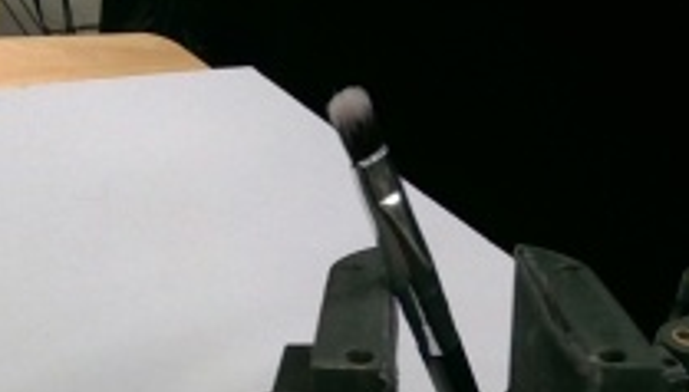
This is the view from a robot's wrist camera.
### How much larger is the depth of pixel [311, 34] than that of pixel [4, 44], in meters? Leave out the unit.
0.828

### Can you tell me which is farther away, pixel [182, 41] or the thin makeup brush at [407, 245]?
pixel [182, 41]

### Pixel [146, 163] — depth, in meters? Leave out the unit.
0.431

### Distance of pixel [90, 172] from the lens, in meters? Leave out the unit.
0.403

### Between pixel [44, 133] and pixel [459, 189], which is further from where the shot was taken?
pixel [459, 189]

